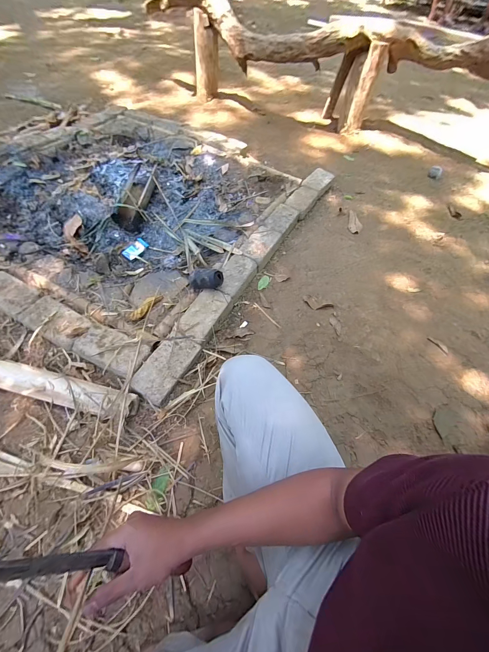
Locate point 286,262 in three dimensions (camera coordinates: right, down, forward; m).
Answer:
(0.178, -0.270, 1.212)

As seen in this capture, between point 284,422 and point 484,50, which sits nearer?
point 284,422

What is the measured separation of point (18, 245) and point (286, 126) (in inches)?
79.50

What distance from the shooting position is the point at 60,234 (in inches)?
47.28

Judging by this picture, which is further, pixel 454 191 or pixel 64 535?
pixel 454 191

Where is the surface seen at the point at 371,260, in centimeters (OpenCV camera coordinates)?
(56.8, -29.0, 126.3)

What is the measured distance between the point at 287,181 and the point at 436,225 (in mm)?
847

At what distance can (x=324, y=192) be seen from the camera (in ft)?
5.230

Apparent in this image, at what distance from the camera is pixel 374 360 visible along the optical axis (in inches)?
37.45

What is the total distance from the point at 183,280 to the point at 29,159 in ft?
3.773

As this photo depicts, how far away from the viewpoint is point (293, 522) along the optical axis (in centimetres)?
37.0

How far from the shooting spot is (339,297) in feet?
3.666

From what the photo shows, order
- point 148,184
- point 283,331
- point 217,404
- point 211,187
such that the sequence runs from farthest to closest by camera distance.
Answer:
point 211,187 > point 148,184 > point 283,331 > point 217,404

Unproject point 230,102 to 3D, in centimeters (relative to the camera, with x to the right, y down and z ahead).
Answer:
(-11.6, -179.8, 227.6)

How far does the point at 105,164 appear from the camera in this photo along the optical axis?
140.5 cm

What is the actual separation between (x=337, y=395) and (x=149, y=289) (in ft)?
2.332

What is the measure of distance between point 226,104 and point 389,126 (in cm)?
130.6

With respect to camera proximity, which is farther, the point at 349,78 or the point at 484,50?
the point at 349,78

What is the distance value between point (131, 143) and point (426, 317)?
177.8 cm

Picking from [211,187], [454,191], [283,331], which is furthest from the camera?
[454,191]

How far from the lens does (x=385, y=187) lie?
1701 millimetres

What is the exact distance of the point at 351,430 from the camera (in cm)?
81.1

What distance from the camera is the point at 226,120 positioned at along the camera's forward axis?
6.677ft
